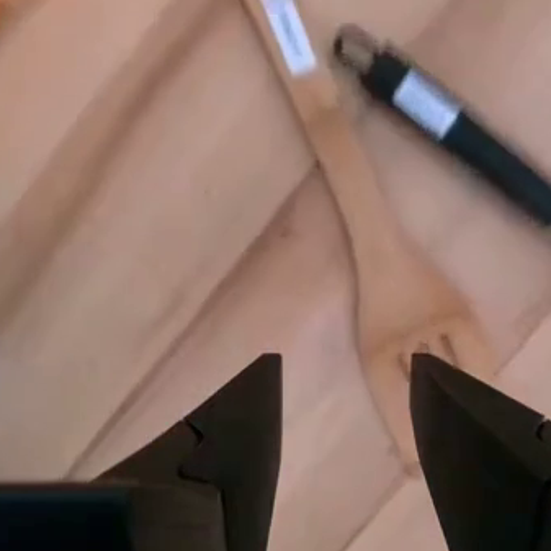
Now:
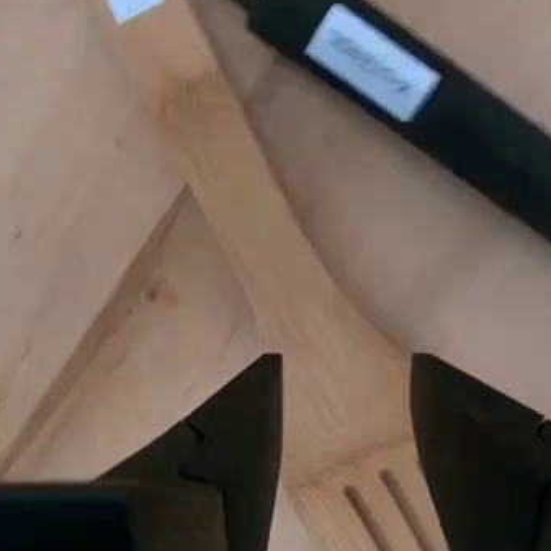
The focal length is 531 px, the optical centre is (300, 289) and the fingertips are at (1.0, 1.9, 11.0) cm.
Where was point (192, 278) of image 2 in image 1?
[309, 226]
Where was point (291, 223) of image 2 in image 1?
[378, 193]
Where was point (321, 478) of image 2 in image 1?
[385, 344]
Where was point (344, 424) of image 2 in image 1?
[401, 312]
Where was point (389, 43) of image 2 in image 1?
[433, 98]
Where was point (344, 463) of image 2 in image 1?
[400, 336]
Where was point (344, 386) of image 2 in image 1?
[403, 289]
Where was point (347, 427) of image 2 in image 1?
[403, 314]
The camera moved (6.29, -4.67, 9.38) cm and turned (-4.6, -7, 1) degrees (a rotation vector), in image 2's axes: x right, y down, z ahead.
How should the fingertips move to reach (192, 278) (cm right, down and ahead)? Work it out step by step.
Same point in image 1: (309, 226)
Lens distortion: small
With the camera's turn undone = (309, 226) rotated by (4.6, 7, -1) degrees = (373, 181)
Parallax in x = 373 - 192 = 181 px
Pixels from centre = 373 - 300 = 73 px
Depth = (focal length * move right - pixels from centre * move ahead) / parallax = (531 * 6.29 - 73 * 9.38) / 181 = (3339.99 - 684.74) / 181 = 2655.25 / 181 = 14.7 cm
Right of the camera = (x - centre x) * depth / focal length = (192 - 300) * 14.7 / 531 = -3.0 cm
Down from the camera = (y - centre y) * depth / focal length = (278 - 289) * 14.7 / 531 = -0.3 cm
Offset = (right, down, depth) - fingertips = (-3.0, -0.3, 14.7) - (1.0, 1.9, 11.0) = (-4.0, -2.2, 3.7) cm
Would closing now pinch that exact spot? no
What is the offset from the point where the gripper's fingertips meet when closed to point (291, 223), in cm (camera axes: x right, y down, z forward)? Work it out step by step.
Same point in image 1: (378, 193)
Lens distortion: small
With the camera's turn undone = (378, 193) rotated by (4.6, 7, -1) degrees = (446, 143)
Parallax in x = 446 - 291 = 155 px
Pixels from centre = 446 - 300 = 146 px
Depth = (focal length * move right - pixels from centre * move ahead) / parallax = (531 * 6.29 - 146 * 9.38) / 155 = (3339.99 - 1369.48) / 155 = 1970.51 / 155 = 12.7 cm
Right of the camera = (x - centre x) * depth / focal length = (291 - 300) * 12.7 / 531 = -0.2 cm
Down from the camera = (y - centre y) * depth / focal length = (223 - 289) * 12.7 / 531 = -1.6 cm
Offset = (right, down, depth) - fingertips = (-0.2, -1.6, 12.7) - (1.0, 1.9, 11.0) = (-1.2, -3.5, 1.7) cm
Would closing now pinch that exact spot? no
